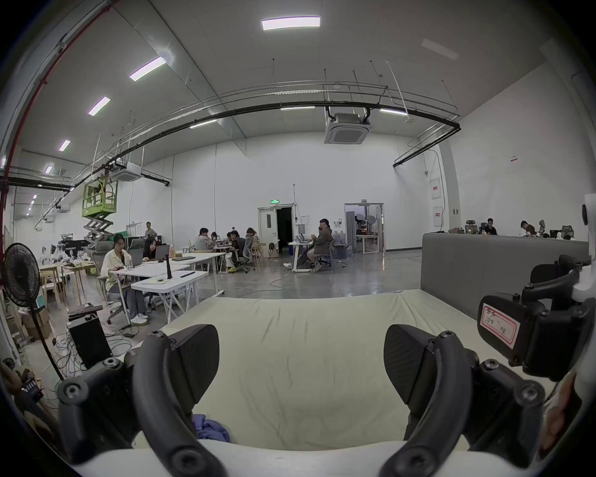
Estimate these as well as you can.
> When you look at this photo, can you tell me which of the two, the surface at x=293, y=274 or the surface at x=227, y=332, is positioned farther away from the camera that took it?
The surface at x=293, y=274.
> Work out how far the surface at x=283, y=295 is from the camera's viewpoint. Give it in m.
2.97 metres.
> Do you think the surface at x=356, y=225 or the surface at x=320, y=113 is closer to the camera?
The surface at x=320, y=113.
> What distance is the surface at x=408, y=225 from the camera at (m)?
6.91 metres.
